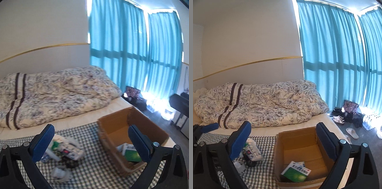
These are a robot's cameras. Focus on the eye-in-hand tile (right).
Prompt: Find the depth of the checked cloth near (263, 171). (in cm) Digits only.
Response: 32.0

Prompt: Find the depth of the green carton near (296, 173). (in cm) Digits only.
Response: 24.1

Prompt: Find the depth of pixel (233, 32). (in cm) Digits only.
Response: 112.1

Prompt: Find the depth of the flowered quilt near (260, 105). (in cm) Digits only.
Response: 92.4

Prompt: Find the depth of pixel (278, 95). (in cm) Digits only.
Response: 92.9

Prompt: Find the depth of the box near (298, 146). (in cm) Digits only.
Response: 45.2

